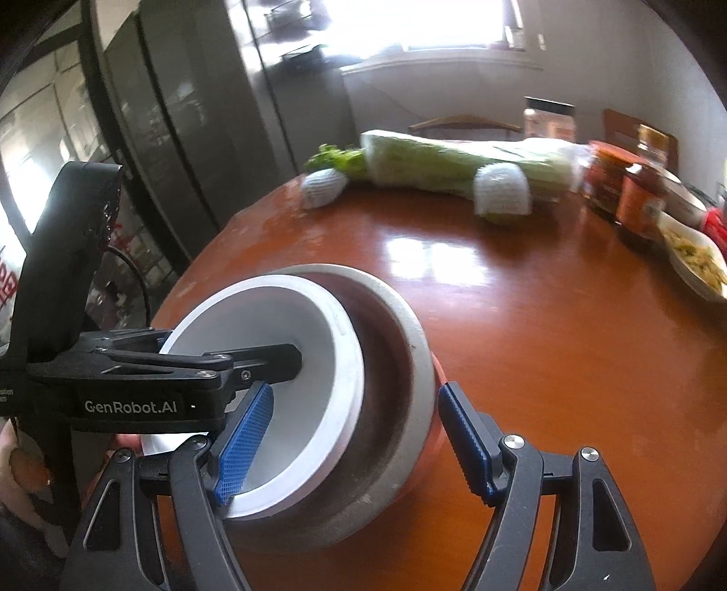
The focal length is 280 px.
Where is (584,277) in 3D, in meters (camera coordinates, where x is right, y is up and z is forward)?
(0.211, 0.031, 0.199)

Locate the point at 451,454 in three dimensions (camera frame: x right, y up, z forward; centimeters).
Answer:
(5.2, -8.0, 13.6)

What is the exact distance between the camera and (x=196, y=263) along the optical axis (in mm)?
370

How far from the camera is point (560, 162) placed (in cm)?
23.1

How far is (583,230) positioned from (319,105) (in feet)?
3.44

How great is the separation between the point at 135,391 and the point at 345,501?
7.7 cm

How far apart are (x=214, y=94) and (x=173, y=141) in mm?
356

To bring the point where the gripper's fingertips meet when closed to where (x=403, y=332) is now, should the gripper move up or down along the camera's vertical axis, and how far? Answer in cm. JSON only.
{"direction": "up", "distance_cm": 2.7}

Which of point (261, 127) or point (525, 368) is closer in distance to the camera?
point (525, 368)

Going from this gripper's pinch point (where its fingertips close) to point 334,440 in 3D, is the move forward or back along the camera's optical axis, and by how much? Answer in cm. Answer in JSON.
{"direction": "back", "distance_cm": 5.2}

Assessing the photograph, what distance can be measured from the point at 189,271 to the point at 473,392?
396 mm

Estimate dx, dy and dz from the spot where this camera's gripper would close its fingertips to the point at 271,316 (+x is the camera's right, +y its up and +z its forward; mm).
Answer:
(-43, 34, 1)

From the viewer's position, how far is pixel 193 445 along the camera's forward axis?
6.8 cm

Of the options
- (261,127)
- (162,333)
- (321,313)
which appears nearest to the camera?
(321,313)

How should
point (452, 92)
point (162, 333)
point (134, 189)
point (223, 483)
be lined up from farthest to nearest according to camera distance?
point (134, 189), point (452, 92), point (162, 333), point (223, 483)

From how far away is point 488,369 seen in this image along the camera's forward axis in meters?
0.17

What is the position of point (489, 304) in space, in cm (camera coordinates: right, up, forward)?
(10.2, 0.5, 20.4)

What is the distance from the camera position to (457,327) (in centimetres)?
19.7

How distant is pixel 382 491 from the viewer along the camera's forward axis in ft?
0.26

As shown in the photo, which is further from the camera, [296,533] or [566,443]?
[566,443]

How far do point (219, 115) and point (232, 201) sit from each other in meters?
0.36

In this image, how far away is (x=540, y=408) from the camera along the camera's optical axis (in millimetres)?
139

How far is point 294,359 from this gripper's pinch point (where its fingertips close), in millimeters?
36

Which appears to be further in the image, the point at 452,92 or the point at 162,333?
the point at 452,92

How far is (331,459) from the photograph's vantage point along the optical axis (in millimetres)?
75

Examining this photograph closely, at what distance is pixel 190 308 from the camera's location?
0.29 meters

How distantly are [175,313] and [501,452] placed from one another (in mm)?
349
